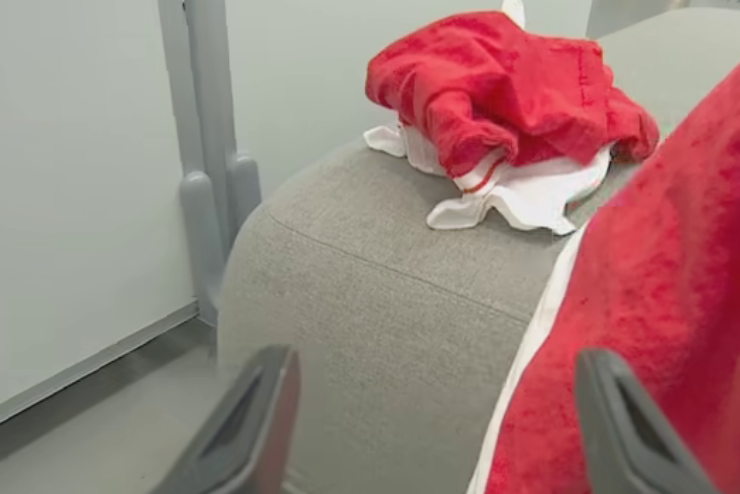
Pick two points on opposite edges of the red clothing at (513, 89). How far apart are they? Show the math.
Real size ~ 16.2 cm
Endpoints: (376, 102), (611, 81)
Apparent size = sqrt((611 - 376)**2 + (102 - 81)**2) = 236 px
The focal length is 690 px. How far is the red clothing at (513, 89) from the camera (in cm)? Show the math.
Depth = focal length * real size / apparent size = 690 * 16.2 / 236 = 47.4 cm
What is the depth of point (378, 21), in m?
0.912
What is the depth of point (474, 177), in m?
0.429
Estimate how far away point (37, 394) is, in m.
0.694
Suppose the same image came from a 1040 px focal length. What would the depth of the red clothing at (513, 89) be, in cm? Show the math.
Depth = focal length * real size / apparent size = 1040 * 16.2 / 236 = 71.4 cm
